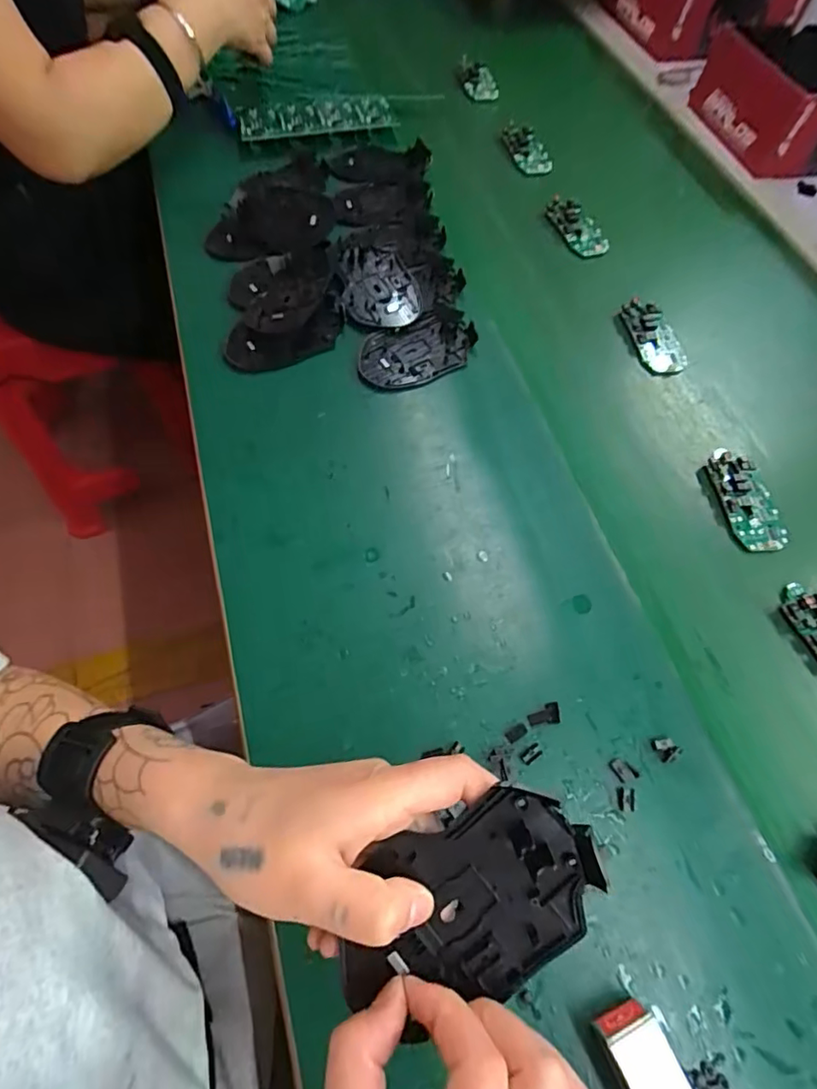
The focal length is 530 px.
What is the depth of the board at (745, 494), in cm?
44.9
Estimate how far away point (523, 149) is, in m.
0.668
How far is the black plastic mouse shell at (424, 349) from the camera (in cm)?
49.9
